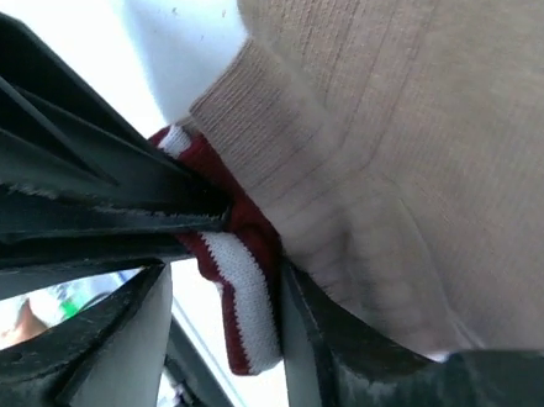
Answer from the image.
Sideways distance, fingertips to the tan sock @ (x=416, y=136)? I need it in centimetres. 3.8 centimetres to the right.
